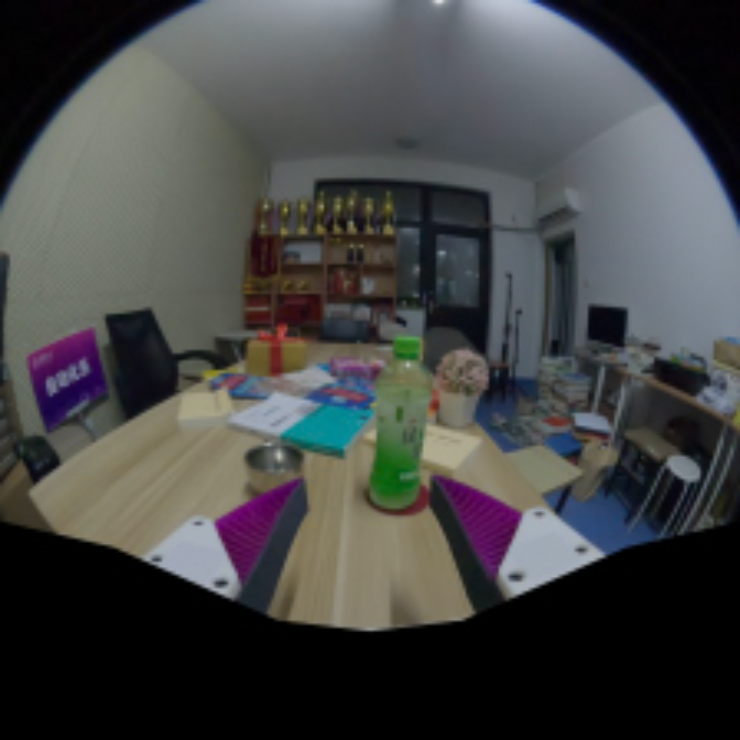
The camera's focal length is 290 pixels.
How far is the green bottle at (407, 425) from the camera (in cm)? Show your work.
Physical span ≈ 4.9 cm
Opposite edges: (379, 422), (425, 427)
Span in the image = √((425 − 379)² + (427 − 422)²) = 46 px
Depth = focal length × physical span / span in the image = 290 × 4.9 / 46 = 30.9 cm
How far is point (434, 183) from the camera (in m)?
3.014
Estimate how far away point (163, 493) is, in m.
0.306
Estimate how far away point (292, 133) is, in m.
2.289
